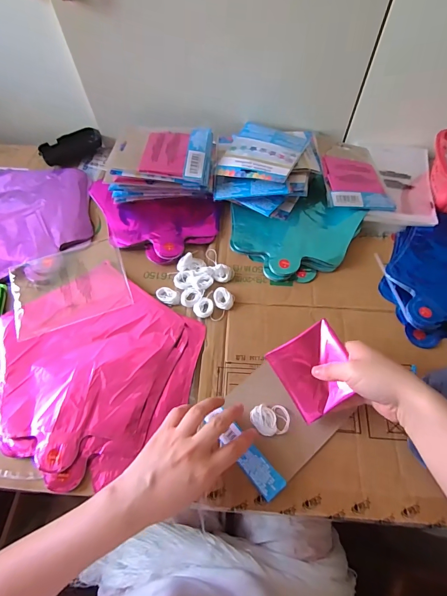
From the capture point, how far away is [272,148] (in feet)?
1.805

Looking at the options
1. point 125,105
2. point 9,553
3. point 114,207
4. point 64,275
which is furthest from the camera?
point 125,105

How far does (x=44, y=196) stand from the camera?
57.3 cm

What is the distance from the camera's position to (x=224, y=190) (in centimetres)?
53.3

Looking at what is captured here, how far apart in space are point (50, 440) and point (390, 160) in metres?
0.697

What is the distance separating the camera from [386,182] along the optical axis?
57.3 centimetres

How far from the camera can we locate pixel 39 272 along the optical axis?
49.1cm

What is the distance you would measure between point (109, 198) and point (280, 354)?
0.393 m

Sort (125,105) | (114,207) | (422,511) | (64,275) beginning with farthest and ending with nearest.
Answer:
1. (125,105)
2. (114,207)
3. (64,275)
4. (422,511)

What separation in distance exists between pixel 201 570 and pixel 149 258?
0.434 m

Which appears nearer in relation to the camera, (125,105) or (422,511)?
(422,511)

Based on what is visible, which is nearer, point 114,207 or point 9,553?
point 9,553

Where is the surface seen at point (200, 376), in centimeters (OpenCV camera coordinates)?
(-2.9, 10.0, 42.4)

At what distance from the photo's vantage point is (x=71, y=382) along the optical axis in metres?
0.407

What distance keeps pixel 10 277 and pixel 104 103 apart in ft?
1.173

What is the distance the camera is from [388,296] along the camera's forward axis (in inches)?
18.55

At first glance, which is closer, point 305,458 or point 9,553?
point 9,553

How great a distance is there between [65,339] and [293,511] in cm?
34.4

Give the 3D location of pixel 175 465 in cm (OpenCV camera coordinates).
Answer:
(-4.5, 15.8, 31.4)

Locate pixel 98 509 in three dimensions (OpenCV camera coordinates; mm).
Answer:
(-113, 191, 301)

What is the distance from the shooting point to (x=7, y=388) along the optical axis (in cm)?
40.7

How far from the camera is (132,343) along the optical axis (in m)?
0.431

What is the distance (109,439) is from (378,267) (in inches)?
16.94
